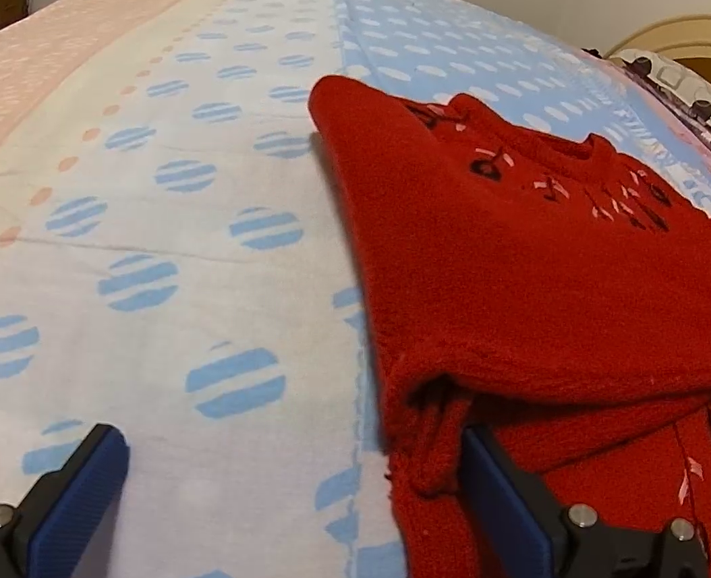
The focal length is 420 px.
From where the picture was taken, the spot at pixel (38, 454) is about 0.084 meters away.
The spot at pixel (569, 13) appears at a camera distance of 1.577 meters.
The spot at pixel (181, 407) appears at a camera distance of 0.108 meters.
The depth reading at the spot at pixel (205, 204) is 0.171 meters.
